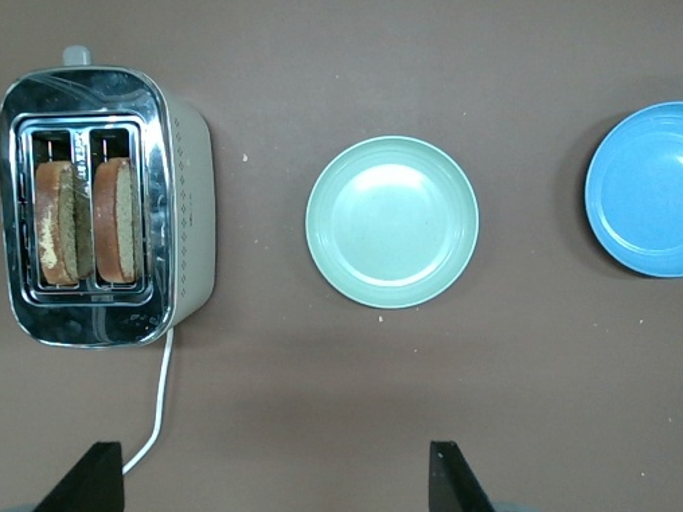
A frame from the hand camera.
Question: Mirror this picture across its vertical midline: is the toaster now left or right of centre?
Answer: right

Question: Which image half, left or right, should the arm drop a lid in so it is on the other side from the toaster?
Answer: right

